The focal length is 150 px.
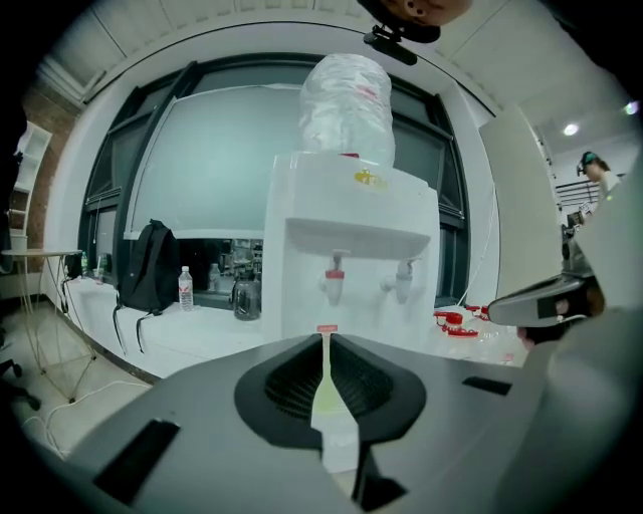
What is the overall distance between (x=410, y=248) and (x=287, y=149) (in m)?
0.93

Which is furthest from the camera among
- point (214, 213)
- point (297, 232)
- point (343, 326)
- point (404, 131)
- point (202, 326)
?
point (404, 131)

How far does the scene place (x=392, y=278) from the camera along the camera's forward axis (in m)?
0.25

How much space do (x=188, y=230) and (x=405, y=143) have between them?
168.5cm

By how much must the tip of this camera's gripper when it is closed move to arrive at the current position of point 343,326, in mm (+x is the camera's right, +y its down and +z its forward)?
(23, 57, 124)

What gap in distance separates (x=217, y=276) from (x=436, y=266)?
1.07 meters

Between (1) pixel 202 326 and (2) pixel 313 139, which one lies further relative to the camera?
(1) pixel 202 326

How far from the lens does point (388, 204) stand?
20.8 centimetres

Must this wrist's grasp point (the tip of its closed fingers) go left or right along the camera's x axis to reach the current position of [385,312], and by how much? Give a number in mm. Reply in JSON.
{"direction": "right", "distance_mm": 100}

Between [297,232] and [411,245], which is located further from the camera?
[411,245]

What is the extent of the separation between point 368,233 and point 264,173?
83.2 cm

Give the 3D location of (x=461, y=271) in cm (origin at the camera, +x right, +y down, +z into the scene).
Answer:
(111.5, 10.3, 98.5)

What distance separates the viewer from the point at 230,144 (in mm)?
736

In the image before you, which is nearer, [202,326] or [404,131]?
[202,326]

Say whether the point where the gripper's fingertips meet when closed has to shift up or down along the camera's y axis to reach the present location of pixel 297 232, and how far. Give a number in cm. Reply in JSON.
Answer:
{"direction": "up", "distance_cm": 9.0}

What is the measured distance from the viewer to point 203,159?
71.0cm

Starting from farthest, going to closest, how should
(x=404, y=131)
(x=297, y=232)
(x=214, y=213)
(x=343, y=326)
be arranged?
(x=404, y=131), (x=214, y=213), (x=343, y=326), (x=297, y=232)

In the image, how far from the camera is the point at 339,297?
227mm

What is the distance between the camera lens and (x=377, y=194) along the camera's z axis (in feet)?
0.67

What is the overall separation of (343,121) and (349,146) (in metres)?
0.06

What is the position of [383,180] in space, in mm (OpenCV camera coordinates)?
(90, -120, 207)

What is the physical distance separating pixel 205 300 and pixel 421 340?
0.94 meters

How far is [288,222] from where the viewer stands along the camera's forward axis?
19.1 cm

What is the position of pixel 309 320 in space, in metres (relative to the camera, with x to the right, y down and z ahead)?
(-0.022, 0.095, 0.222)

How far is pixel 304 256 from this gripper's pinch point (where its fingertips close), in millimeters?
124

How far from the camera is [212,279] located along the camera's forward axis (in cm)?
84.5

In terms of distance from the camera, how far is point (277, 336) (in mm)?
193
